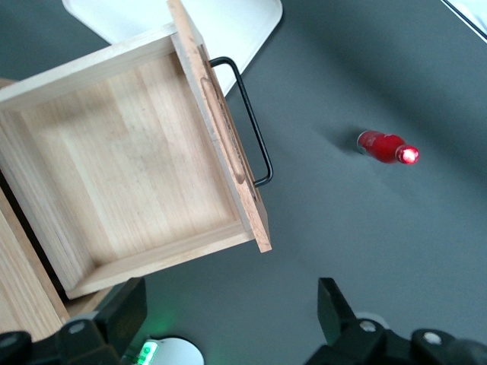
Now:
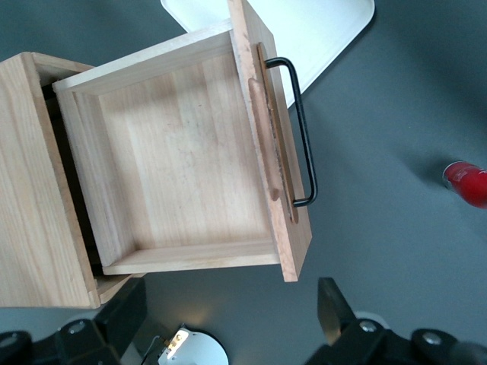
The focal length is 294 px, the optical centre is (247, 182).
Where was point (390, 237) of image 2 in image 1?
[326, 203]
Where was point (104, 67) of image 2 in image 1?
[33, 79]
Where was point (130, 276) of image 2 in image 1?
[100, 292]
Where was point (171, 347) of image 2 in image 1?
[141, 361]
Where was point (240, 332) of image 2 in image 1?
[209, 325]
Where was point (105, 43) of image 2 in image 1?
[0, 53]
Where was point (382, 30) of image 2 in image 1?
[290, 26]
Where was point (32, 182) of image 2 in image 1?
out of view
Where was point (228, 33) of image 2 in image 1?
[169, 37]
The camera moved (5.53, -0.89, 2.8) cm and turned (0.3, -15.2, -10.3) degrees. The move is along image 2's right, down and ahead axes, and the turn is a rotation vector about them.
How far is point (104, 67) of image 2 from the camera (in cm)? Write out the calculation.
Match in image 1: (33, 79)
Lens distortion: small
With the camera's turn undone = (33, 79) rotated by (-0.3, 15.2, 10.3) degrees = (153, 68)
Disparity in x = 153 - 104 = 49 px
Pixels from centre = 153 - 247 = -94 px
Depth = (focal length * move right - pixels from centre * move ahead) / disparity = (294 * 5.53 - (-94) * 2.8) / 49 = (1625.82 - (-263.2)) / 49 = 1889.02 / 49 = 38.6 cm
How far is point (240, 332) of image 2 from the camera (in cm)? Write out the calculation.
Match in image 1: (209, 325)
Lens distortion: small
With the camera's turn undone = (209, 325) rotated by (-0.3, 15.2, 10.3) degrees = (262, 323)
Disparity in x = 262 - 240 = 22 px
Pixels from centre = 262 - 247 = 15 px
Depth = (focal length * move right - pixels from centre * move ahead) / disparity = (294 * 5.53 - 15 * 2.8) / 22 = (1625.82 - 42) / 22 = 1583.82 / 22 = 72.0 cm
